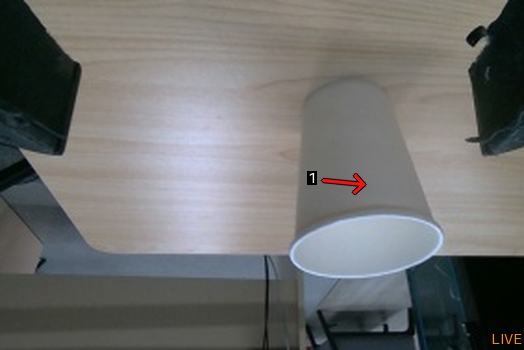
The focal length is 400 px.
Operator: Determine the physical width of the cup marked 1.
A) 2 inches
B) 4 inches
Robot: A
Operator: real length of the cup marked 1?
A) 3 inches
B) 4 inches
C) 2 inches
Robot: B
